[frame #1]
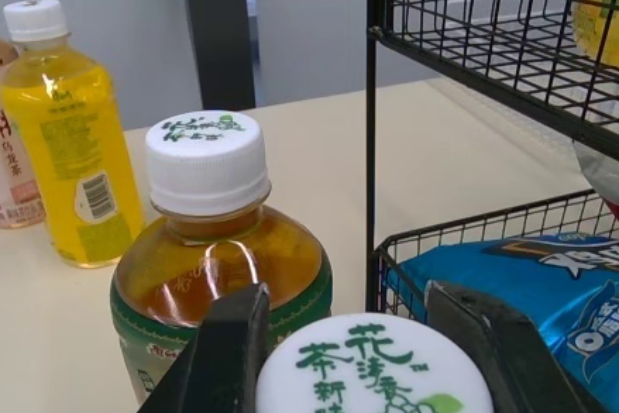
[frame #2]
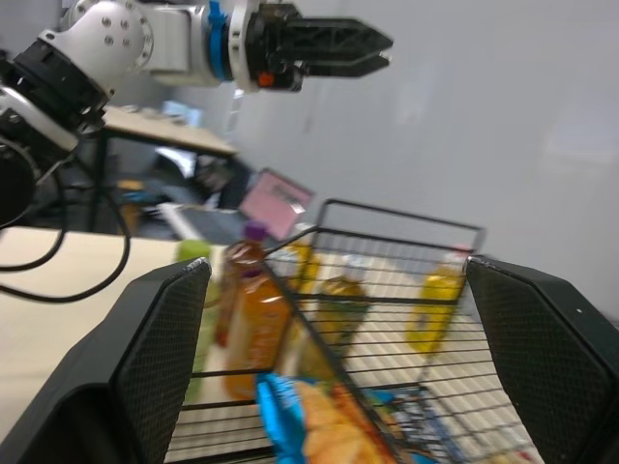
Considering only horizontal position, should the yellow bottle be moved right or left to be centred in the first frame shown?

right

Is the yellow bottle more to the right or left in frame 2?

right

